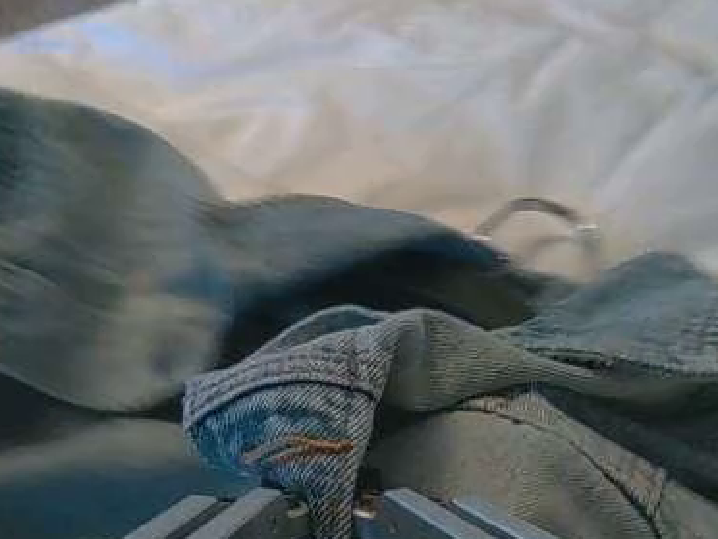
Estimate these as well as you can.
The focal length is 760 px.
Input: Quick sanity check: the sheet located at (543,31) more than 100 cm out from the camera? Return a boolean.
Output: false
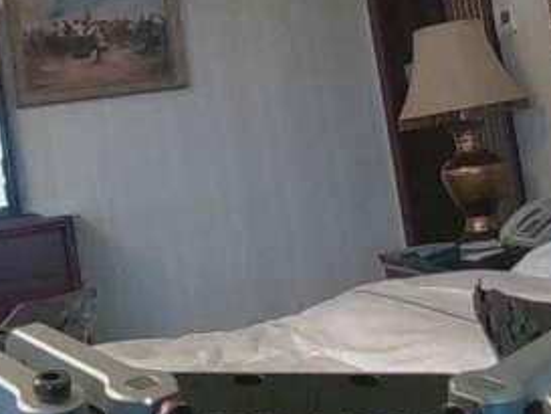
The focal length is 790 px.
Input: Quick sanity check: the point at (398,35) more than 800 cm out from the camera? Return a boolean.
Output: false
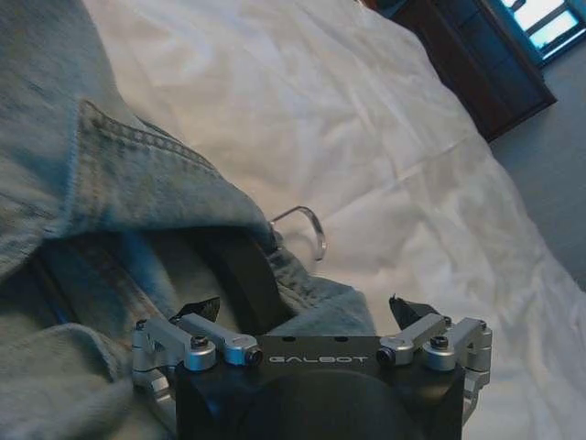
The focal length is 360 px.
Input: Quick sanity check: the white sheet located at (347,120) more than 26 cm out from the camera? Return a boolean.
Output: true
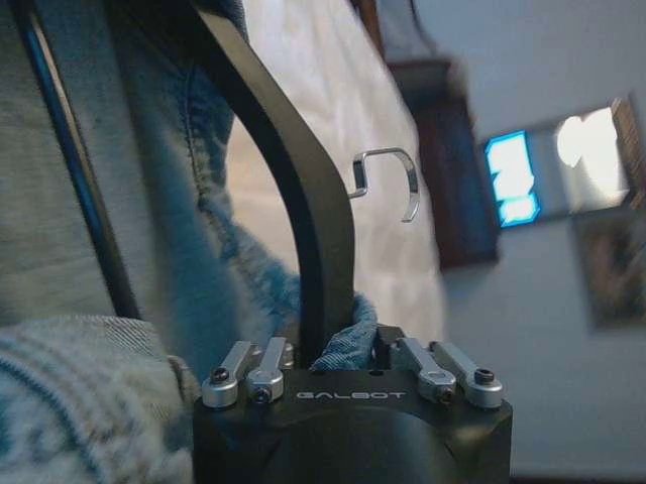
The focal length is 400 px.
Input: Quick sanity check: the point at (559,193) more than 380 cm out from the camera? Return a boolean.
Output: false
